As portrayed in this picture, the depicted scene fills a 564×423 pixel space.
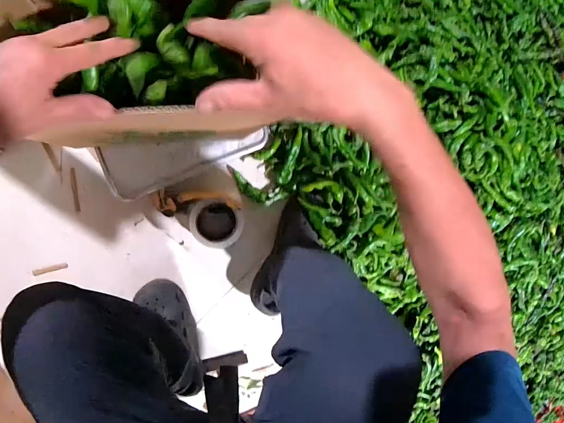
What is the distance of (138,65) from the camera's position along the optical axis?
0.244 m

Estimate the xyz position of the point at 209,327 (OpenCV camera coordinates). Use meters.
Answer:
(-0.156, 0.255, 0.689)

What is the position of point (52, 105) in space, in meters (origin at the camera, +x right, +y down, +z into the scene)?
(-0.159, -0.082, 0.188)

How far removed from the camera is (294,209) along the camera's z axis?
0.689m

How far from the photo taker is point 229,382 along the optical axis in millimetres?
457

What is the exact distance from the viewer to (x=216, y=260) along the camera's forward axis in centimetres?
67.2

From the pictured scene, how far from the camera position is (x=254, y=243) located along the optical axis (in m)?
0.687

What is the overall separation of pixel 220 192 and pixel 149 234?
0.556 feet

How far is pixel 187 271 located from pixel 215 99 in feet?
1.605

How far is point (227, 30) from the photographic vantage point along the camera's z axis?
214 mm

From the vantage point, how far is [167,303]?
0.615m

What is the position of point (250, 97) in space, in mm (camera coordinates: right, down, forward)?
(-21, -83, 232)

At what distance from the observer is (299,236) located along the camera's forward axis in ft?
2.200

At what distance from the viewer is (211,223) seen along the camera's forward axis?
2.032 ft
